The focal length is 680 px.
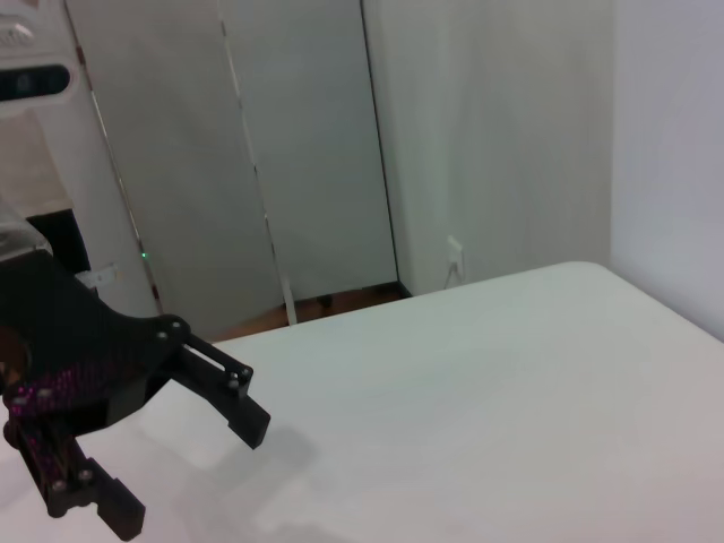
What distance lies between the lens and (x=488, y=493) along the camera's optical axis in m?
0.440

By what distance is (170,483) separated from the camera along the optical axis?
0.481 meters

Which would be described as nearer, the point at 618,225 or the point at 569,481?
the point at 569,481

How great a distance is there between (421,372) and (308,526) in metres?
0.179

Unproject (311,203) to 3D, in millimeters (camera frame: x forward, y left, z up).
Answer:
(1677, 142, 173)

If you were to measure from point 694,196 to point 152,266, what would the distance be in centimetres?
127.6

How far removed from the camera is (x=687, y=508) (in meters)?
0.412

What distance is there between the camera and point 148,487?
47.9cm

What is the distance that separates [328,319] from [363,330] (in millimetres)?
46

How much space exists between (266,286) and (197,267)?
181 mm

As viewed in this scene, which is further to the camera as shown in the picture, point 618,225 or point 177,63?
point 177,63

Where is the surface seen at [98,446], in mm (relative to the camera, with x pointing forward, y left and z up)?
(527, 206, -132)

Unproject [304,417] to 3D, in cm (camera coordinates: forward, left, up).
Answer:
(53.2, 5.0, -11.2)

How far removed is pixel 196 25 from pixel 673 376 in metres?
1.270

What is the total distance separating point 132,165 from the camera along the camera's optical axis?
58.10 inches

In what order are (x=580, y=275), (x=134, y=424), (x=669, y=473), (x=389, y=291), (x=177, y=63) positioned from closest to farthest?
(x=669, y=473) → (x=134, y=424) → (x=580, y=275) → (x=177, y=63) → (x=389, y=291)

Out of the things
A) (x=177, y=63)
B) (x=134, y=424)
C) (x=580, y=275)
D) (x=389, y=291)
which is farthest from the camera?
(x=389, y=291)

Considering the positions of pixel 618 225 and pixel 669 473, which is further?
pixel 618 225

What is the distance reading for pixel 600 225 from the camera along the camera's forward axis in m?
0.748

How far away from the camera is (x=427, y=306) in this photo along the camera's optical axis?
0.680 meters

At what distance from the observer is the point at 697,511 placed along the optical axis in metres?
0.409

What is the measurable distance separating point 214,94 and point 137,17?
0.691 feet

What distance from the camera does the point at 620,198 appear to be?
692 mm
